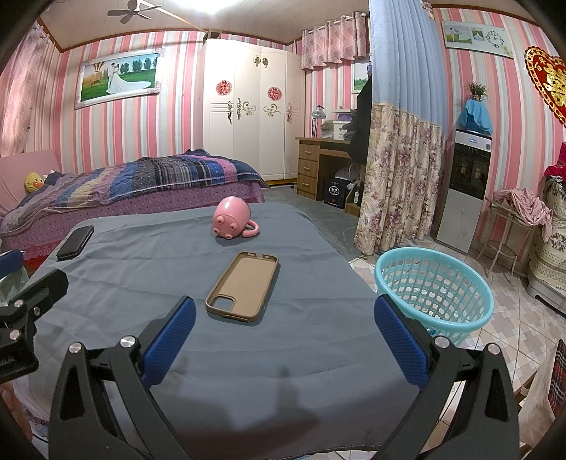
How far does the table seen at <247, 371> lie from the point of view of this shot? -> Approx. 0.19 meters
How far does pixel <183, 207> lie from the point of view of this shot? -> Approx. 1.24 meters
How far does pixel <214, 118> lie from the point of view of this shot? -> Approx. 2.34 meters
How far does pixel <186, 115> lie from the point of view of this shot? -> Approx. 2.60 meters
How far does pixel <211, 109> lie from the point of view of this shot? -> Approx. 2.28 meters
